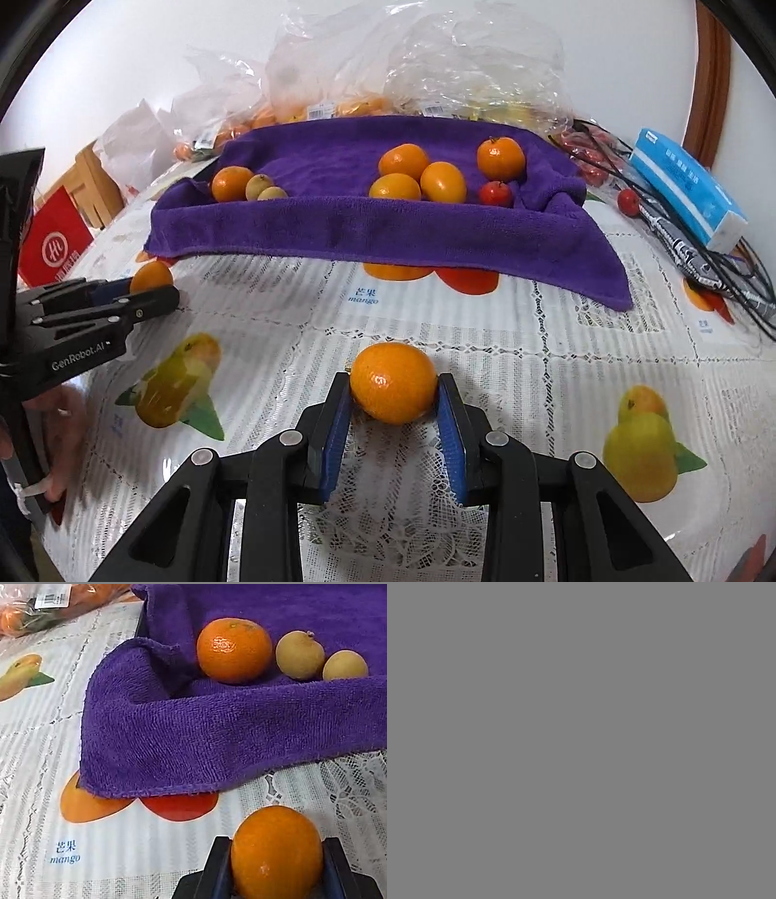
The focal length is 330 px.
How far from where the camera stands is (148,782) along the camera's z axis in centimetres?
15.0

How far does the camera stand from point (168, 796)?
0.493 feet

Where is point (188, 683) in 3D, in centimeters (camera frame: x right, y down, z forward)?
(-0.3, -3.4, 19.5)

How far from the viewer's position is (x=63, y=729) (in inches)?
7.83

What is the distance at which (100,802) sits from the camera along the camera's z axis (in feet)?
0.507

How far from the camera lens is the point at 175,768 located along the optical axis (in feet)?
0.465

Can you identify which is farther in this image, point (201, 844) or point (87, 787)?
point (87, 787)

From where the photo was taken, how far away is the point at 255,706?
0.128m

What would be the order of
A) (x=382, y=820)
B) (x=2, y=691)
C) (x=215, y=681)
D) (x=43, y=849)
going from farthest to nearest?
(x=2, y=691) → (x=215, y=681) → (x=43, y=849) → (x=382, y=820)

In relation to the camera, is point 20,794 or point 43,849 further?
point 20,794

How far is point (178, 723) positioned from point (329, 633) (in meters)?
0.151

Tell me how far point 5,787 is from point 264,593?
0.831 feet

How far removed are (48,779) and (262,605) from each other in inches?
8.35

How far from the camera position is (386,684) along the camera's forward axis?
124 millimetres

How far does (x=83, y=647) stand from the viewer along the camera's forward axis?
0.881ft

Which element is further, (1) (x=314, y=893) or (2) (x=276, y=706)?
(2) (x=276, y=706)

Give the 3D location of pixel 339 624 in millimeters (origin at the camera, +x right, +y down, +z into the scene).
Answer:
(107, -92, 226)

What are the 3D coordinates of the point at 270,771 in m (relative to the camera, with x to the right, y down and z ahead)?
(0.035, 0.014, 0.149)

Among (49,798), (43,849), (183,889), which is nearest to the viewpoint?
(183,889)

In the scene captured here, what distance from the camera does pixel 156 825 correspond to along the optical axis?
14.1 centimetres

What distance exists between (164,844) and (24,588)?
302mm

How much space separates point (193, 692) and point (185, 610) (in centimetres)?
8.2

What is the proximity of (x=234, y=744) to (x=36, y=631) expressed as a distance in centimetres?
29.7
